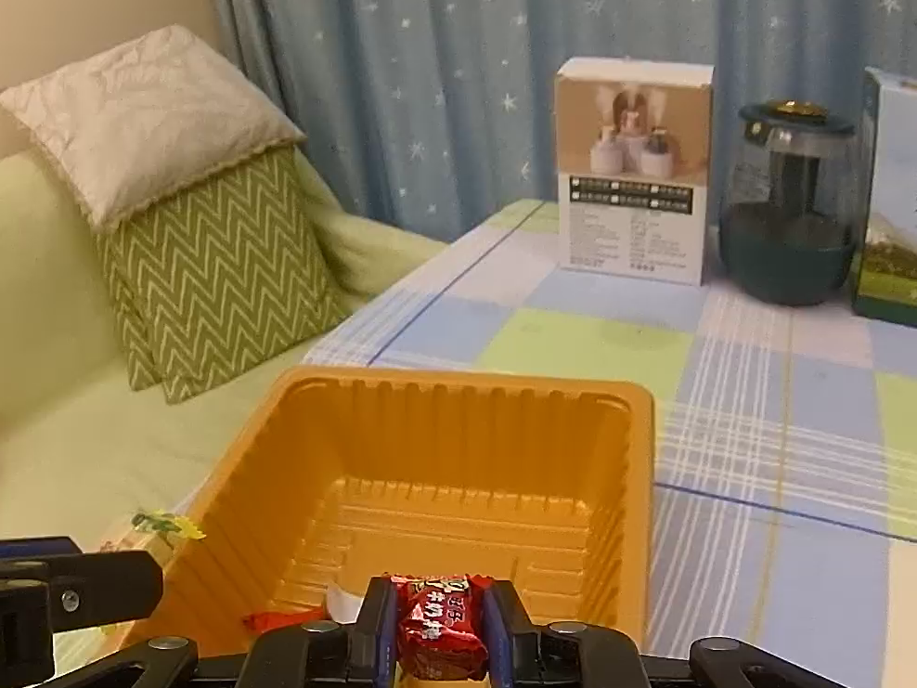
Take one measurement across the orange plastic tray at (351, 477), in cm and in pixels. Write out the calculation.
Actual span ≈ 21.3 cm
Edges: (189, 511), (650, 511)
Span in the image = 650 - 189 = 461 px
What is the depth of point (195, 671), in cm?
8.8
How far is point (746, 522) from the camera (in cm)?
35.8
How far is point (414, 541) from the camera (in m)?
0.38
